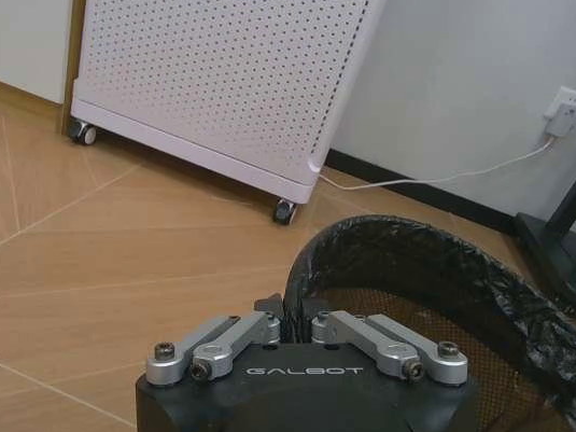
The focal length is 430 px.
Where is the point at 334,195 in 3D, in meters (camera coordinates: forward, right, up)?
(1.157, 0.125, 0.055)

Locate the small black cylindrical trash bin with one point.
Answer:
[440,267]

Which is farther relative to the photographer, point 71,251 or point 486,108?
point 486,108

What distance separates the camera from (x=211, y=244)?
75.7 cm

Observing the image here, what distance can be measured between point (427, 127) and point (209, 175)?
2.186 feet

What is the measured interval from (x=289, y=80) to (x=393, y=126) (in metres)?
0.573

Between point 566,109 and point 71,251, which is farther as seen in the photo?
point 566,109

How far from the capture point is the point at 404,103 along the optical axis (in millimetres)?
1239

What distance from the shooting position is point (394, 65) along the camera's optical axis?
1202 mm

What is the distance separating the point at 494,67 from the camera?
115.6 cm

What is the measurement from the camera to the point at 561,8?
1076 millimetres

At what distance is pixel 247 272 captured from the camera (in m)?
0.720

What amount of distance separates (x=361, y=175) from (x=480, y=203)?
0.367m

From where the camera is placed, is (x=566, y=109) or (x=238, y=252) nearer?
(x=238, y=252)

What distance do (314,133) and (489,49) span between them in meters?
0.649

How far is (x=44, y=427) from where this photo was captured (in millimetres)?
387

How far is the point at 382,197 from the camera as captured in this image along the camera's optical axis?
1.261 m

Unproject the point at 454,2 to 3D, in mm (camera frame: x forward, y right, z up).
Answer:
(1114, 436, 558)
